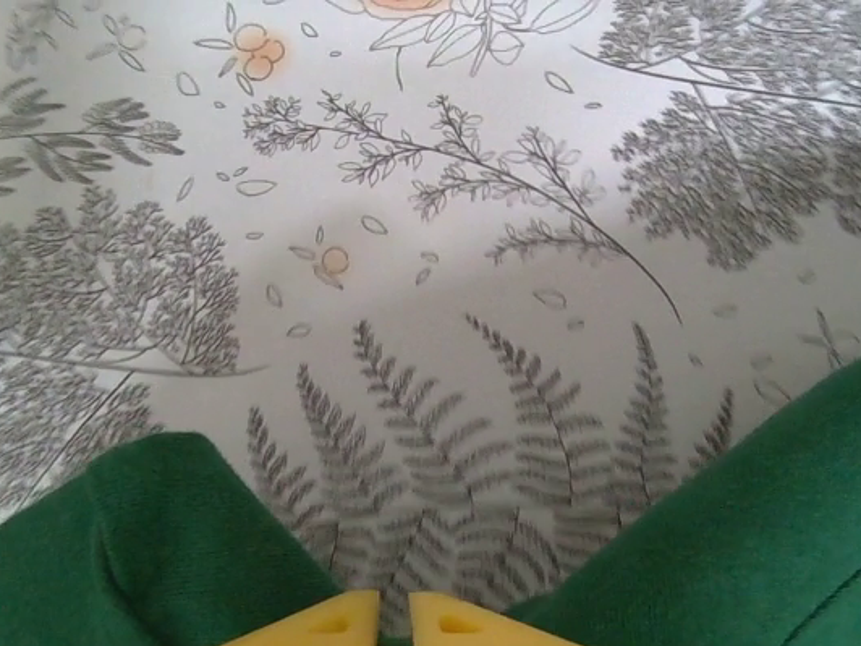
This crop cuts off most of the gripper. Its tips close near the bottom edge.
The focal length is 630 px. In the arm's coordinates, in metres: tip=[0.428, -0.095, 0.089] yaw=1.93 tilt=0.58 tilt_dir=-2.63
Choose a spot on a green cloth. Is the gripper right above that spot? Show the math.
Green cloth: at (750, 590)
Going straight down, the gripper lands at: (421, 554)
Error right in the picture ≈ 0.062 m
Error up in the picture ≈ -0.001 m
Picture right, in the arm's axes = (cos(yaw), sin(yaw)) = (cos(1.93), sin(1.93)) = (-0.352, 0.936)
Picture up, in the arm's axes = (-sin(yaw), cos(yaw)) = (-0.936, -0.352)
Move = error right * picture right + error up * picture up = 0.062 * (-0.352, 0.936) + (-0.001) * (-0.936, -0.352) = (-0.021, 0.058) m
Target = tip + move = (0.428, -0.095) + (-0.021, 0.058) = (0.407, -0.037) m
Length of the move = sqrt((-0.021)^2 + 0.058^2) = 0.062 m
Lined up (within 0.02 m)? 0.062 >= 0.02, so no
